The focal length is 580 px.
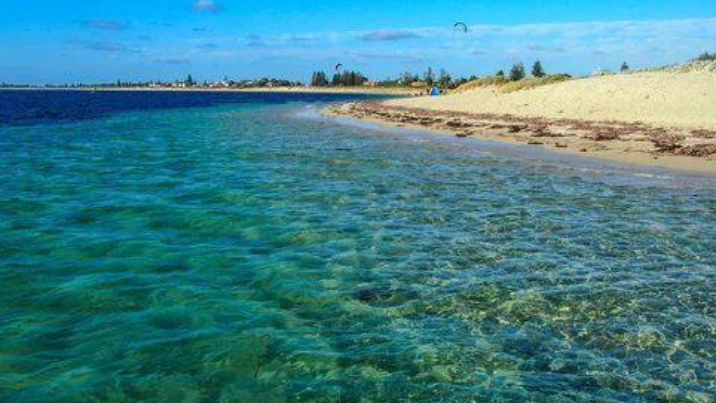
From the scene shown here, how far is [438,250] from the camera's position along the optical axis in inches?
341

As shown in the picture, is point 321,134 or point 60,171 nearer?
point 60,171

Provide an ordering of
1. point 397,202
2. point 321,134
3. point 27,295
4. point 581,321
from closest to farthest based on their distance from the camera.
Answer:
point 581,321 → point 27,295 → point 397,202 → point 321,134

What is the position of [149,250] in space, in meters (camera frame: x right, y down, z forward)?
(-3.12, 0.73, 8.96)

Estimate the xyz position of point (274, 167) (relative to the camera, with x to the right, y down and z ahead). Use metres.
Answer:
(-2.67, -1.10, 18.84)

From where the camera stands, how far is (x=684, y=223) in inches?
390

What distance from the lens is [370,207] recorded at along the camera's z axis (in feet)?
39.0

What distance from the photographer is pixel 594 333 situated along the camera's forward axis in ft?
18.5

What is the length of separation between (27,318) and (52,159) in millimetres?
16721

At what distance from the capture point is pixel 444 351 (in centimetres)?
538

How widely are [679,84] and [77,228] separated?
118 ft

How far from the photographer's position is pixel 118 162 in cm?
2026

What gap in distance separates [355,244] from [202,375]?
4.37m

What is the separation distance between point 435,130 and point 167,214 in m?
23.8

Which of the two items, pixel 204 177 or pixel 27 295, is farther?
pixel 204 177

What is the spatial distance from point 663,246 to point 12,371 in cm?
832

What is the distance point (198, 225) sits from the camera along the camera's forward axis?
10700 millimetres

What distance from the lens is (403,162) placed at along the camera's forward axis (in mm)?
19275

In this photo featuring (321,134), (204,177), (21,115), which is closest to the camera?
(204,177)

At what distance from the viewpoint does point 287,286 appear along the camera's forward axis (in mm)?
7304

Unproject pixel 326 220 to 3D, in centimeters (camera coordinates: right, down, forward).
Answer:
(-58, 35, 1082)

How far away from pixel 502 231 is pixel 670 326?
406 cm

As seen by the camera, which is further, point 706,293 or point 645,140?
point 645,140
